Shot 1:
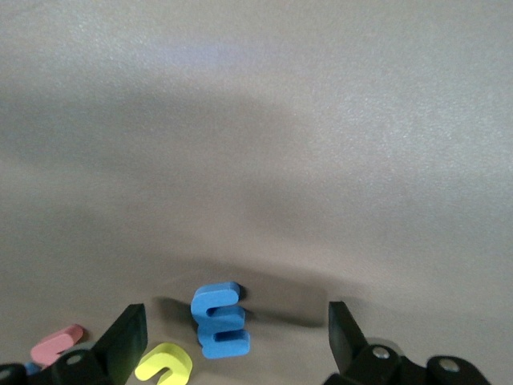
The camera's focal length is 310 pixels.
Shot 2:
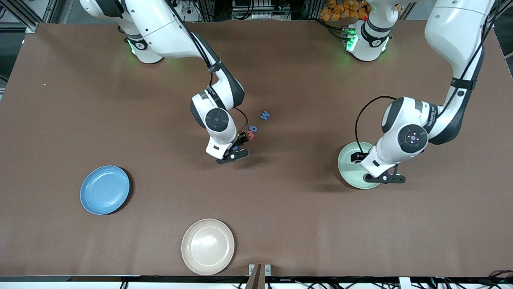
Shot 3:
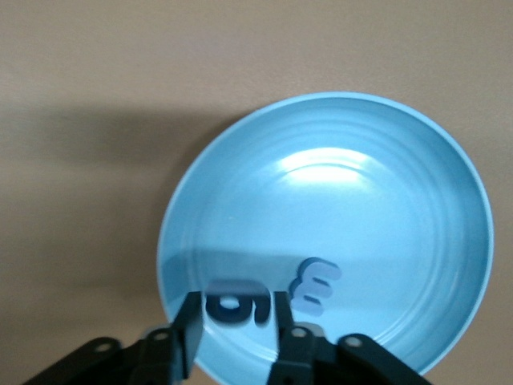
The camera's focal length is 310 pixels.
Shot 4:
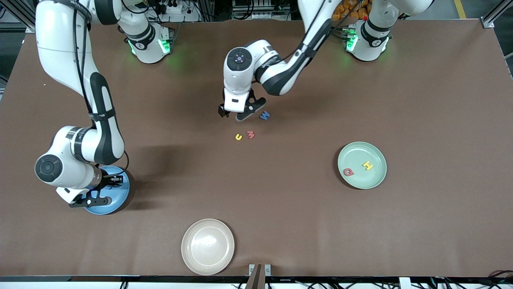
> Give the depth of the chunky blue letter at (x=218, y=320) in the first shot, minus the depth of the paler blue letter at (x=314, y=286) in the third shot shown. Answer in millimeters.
-49 millimeters
